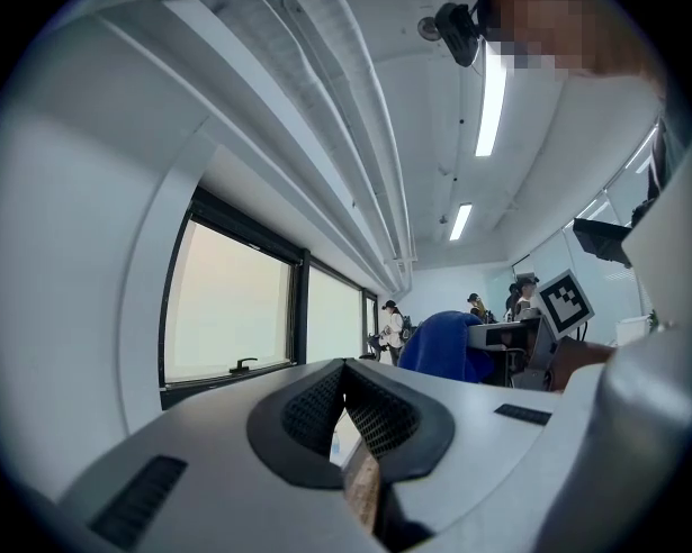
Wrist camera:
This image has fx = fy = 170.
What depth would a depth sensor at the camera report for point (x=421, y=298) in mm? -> I'd estimate 4149 millimeters.
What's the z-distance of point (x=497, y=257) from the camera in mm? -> Somewhere near 3592 millimeters.
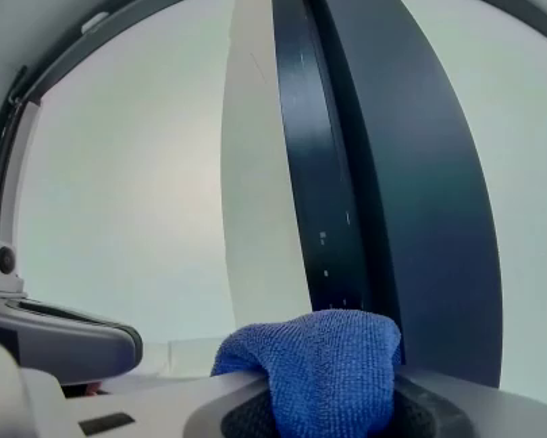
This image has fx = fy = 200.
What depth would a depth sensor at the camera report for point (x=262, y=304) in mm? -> I'd estimate 206 millimeters.
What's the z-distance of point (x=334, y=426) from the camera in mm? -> Somewhere near 48 millimeters.
